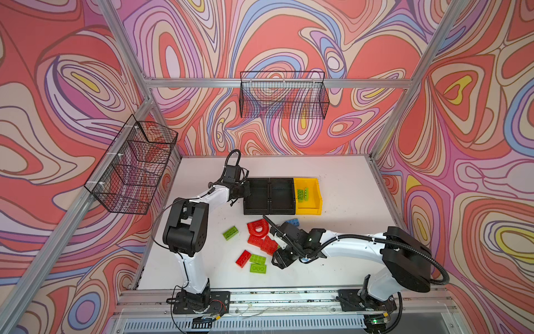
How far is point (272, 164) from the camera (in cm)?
126.6
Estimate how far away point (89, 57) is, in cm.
65.3
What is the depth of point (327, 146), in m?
1.242
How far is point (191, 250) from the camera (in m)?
0.511
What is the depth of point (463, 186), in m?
0.701
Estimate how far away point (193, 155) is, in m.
1.271
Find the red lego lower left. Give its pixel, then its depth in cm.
(245, 255), 83.9 cm
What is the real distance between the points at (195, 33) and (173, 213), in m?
0.717
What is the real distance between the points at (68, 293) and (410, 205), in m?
1.301
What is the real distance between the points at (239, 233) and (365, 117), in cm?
88.9
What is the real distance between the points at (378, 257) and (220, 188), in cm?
49.7
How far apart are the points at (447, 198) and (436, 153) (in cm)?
18.2
